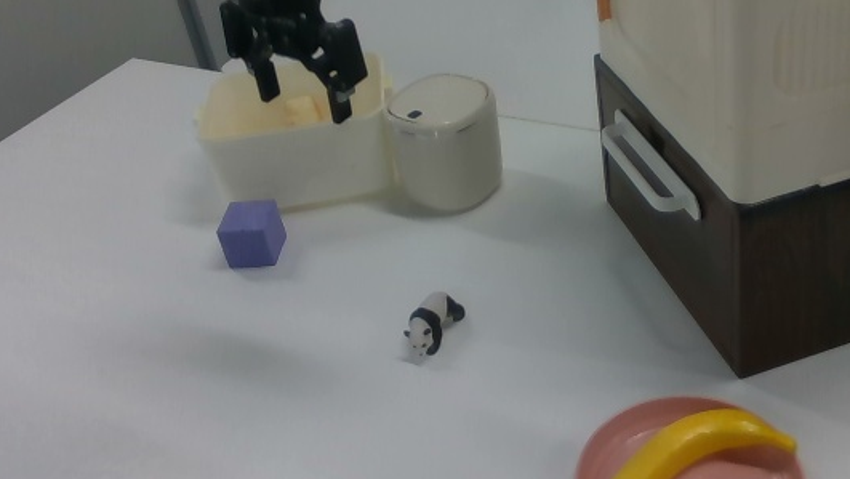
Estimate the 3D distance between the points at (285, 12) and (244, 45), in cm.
11.7
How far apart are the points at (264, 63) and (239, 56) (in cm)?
2.5
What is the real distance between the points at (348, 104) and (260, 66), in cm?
10.3
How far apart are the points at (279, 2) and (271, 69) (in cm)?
12.7
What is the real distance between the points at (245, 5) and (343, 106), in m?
0.126
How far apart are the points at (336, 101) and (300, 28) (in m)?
0.077
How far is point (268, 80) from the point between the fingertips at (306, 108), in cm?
4.9
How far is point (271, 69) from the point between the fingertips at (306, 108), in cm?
5.3
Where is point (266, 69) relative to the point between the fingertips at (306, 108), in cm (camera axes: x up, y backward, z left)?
3.8, -0.2, 4.0
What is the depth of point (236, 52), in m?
0.937
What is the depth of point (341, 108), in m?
0.908
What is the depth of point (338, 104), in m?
0.908
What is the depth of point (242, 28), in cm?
92.9
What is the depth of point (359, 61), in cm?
88.3
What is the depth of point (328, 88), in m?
0.893
